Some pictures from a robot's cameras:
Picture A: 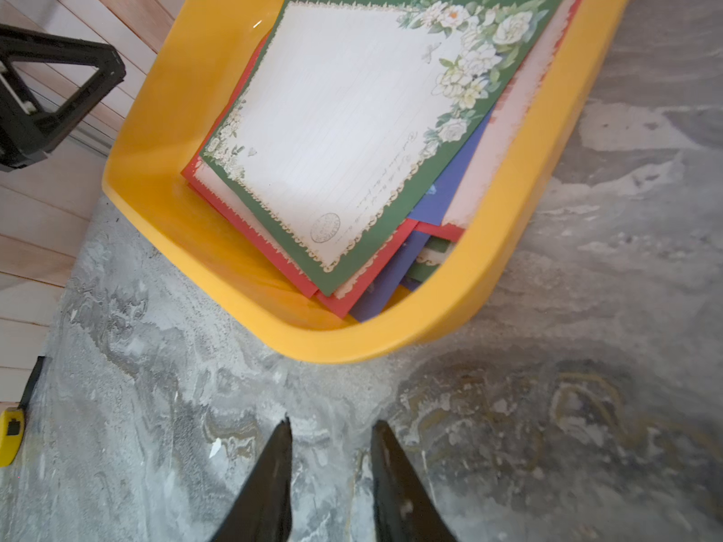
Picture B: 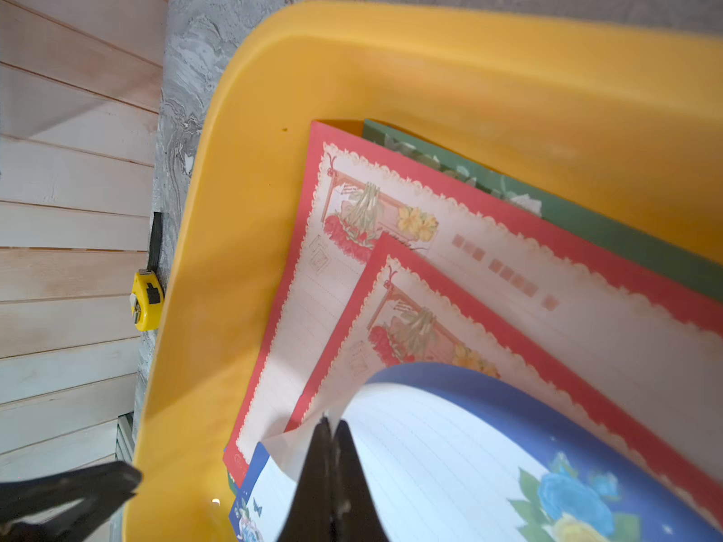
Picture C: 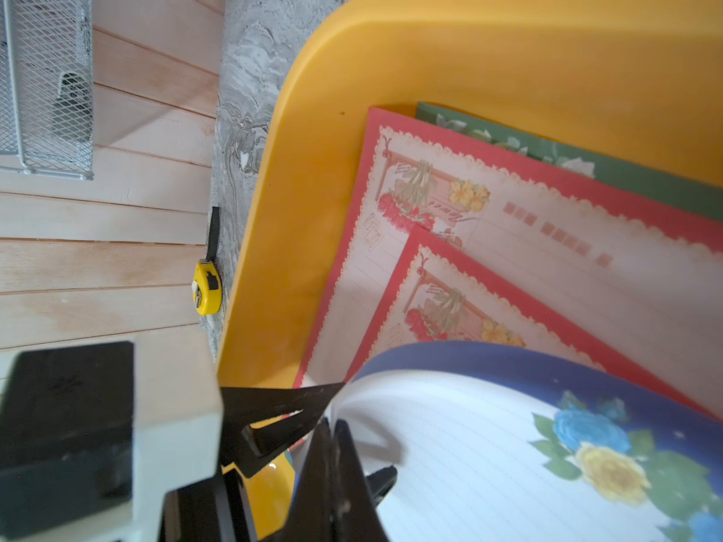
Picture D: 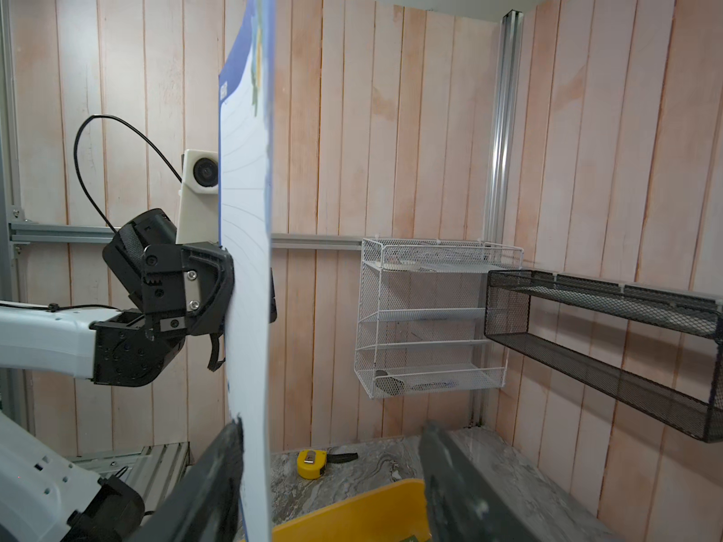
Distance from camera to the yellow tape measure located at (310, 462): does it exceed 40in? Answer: No
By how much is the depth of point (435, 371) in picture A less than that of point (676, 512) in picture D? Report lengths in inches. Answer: 15
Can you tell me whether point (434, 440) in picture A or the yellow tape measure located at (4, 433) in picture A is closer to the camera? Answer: point (434, 440) in picture A
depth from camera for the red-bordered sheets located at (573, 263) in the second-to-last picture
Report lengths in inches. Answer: 5
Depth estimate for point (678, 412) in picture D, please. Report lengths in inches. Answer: 17
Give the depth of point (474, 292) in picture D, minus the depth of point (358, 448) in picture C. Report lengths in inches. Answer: 24
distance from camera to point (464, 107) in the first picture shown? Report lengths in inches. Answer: 6
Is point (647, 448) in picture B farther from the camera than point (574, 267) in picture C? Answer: No
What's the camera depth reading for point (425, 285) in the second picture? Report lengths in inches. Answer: 5
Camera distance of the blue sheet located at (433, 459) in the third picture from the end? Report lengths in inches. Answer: 5
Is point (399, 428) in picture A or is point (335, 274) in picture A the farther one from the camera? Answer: point (335, 274) in picture A
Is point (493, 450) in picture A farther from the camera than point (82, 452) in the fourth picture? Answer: No
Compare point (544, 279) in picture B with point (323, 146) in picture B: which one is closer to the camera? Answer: point (544, 279) in picture B
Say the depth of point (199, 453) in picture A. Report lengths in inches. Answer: 7
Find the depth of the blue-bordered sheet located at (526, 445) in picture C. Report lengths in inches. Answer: 4
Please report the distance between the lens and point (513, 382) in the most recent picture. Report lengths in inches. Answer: 30
